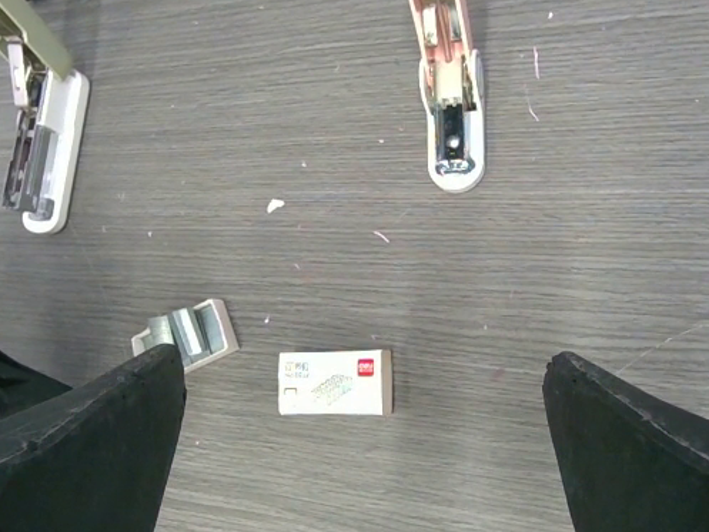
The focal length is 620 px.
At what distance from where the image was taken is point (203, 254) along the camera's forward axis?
352 millimetres

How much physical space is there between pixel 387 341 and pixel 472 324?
44mm

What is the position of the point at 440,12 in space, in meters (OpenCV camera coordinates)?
(0.039, -0.114, 0.281)

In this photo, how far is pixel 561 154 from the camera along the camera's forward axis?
0.956ft

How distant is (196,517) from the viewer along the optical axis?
12.97 inches

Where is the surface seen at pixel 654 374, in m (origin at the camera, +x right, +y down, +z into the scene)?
(0.131, 0.047, 0.262)

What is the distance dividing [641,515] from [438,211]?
0.736ft

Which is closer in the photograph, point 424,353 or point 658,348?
point 658,348

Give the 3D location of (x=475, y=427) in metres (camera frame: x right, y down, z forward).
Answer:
(0.057, 0.076, 0.286)

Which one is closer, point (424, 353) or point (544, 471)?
point (544, 471)

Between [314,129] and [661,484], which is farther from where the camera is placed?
[314,129]

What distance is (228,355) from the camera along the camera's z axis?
0.337 m

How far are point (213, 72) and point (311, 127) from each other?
77 millimetres

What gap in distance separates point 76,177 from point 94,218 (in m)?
0.033

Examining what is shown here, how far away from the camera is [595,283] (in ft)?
0.908

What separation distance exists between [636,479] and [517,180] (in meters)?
0.217

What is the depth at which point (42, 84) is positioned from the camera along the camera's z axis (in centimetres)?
37.5

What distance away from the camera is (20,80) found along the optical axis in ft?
1.204

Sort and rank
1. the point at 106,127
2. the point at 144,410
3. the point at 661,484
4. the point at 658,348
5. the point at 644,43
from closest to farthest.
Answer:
1. the point at 661,484
2. the point at 144,410
3. the point at 658,348
4. the point at 644,43
5. the point at 106,127

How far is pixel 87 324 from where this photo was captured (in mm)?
374

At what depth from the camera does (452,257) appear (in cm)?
30.2

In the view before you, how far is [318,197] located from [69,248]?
0.555 ft

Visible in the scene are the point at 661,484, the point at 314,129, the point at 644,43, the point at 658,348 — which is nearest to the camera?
the point at 661,484
